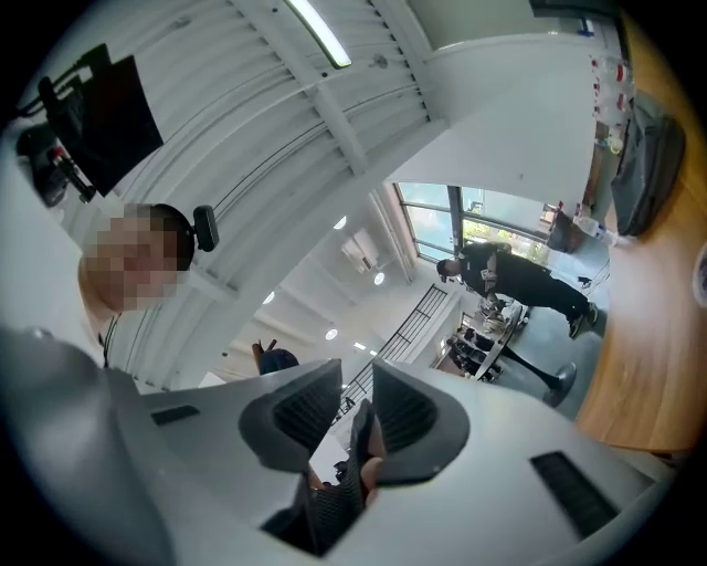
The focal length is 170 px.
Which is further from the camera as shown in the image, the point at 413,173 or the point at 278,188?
the point at 413,173

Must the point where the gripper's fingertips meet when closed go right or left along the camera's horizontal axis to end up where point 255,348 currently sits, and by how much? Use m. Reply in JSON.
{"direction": "left", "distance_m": 0.399}

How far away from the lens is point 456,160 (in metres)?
2.42

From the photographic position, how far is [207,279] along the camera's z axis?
1.24 meters

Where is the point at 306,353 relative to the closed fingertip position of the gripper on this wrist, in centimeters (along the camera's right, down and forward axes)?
(-230.1, 356.1, 746.1)

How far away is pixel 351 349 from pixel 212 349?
6318 millimetres

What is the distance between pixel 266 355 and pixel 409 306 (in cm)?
697.1

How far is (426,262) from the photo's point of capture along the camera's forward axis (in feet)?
20.73

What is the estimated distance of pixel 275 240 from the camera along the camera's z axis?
1.65 metres

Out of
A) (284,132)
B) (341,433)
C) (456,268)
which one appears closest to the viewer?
(284,132)

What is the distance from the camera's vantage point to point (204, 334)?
1.41 metres

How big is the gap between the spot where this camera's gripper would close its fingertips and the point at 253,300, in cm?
176.7

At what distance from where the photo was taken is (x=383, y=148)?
1818 mm

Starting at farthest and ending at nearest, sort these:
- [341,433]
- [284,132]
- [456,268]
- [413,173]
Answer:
[341,433] > [413,173] > [456,268] > [284,132]

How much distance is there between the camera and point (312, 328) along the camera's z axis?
7143 mm

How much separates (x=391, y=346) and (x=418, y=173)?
6.02 metres

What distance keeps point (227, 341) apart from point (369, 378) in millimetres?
6236

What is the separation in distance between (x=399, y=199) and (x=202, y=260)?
5221mm

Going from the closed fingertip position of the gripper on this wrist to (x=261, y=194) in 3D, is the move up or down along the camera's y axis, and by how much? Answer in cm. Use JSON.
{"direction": "up", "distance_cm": 86.1}

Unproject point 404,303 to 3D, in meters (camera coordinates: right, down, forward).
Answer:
(2.215, 1.072, 7.067)

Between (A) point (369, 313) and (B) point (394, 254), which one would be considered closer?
(B) point (394, 254)

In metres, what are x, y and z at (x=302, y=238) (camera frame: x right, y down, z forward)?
(-0.519, -0.407, 1.606)

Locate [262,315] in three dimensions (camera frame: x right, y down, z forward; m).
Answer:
(-3.328, 1.334, 5.554)

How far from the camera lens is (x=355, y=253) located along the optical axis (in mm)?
5609

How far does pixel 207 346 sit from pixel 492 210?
17.644 feet

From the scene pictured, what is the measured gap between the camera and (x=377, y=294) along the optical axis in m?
7.38

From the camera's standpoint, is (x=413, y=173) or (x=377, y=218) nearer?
(x=413, y=173)
